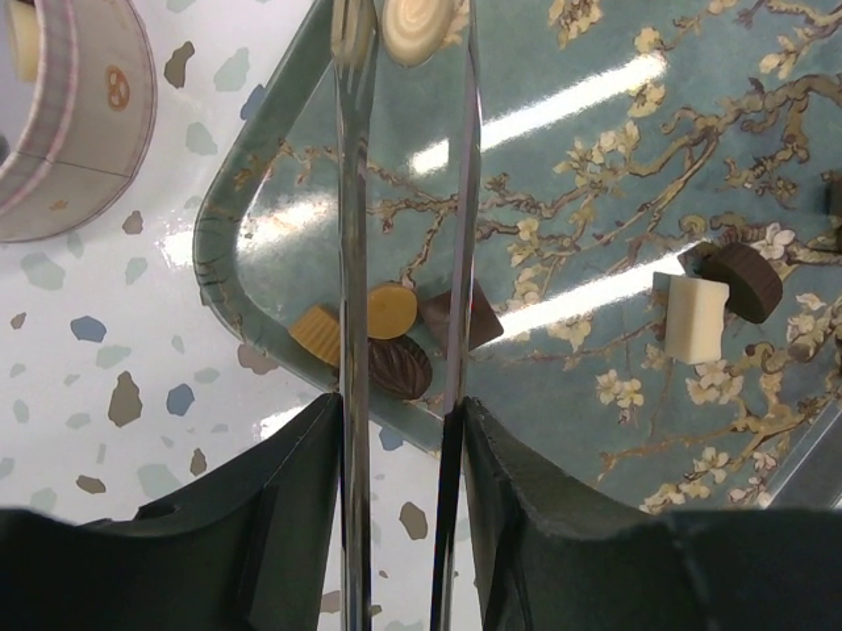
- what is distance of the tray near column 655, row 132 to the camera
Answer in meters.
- Maybe 0.216m.
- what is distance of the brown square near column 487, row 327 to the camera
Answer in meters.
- Maybe 0.212m.
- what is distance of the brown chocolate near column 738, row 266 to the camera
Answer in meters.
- Maybe 0.205m.
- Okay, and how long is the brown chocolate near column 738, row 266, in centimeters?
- Roughly 3.3cm.
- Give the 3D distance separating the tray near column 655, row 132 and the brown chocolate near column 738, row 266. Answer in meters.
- Looks like 0.066m.
